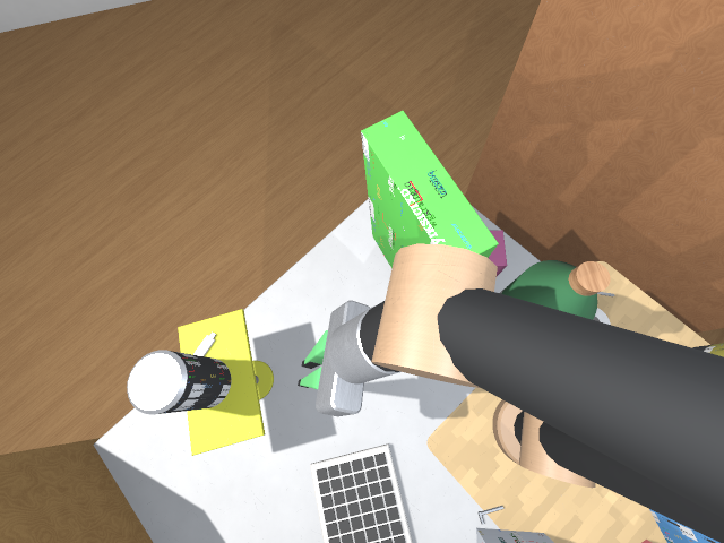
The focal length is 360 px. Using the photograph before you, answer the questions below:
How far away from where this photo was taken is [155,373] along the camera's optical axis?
1.271 feet

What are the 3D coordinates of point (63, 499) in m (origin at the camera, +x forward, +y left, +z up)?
(0.510, 0.417, -0.319)

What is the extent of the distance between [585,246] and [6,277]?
7.997ft

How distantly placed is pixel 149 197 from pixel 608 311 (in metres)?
1.94

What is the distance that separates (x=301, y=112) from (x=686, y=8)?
1629 millimetres

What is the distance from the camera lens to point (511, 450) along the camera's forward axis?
1.793 ft

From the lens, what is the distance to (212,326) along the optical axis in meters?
0.53

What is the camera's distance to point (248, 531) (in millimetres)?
571

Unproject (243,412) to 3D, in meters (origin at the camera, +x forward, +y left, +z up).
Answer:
(0.486, 0.158, -0.188)

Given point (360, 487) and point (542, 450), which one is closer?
point (542, 450)

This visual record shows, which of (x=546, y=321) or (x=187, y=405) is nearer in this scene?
(x=546, y=321)

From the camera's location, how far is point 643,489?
10.32 inches

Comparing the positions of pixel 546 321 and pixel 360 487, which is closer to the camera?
pixel 546 321

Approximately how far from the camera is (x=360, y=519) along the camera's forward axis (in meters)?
0.55

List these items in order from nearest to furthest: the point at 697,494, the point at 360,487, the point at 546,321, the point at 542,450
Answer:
1. the point at 697,494
2. the point at 546,321
3. the point at 542,450
4. the point at 360,487

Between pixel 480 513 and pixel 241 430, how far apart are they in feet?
1.24

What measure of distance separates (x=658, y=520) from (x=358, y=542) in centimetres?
43.8

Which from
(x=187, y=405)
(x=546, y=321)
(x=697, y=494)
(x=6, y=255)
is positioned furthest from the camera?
(x=6, y=255)

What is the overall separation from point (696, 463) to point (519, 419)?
433mm

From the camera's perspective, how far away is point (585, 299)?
1.183ft

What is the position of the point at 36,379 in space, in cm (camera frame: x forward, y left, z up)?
(156.6, 139.7, -46.4)

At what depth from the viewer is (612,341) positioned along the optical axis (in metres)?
0.19

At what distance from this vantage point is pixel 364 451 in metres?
0.58
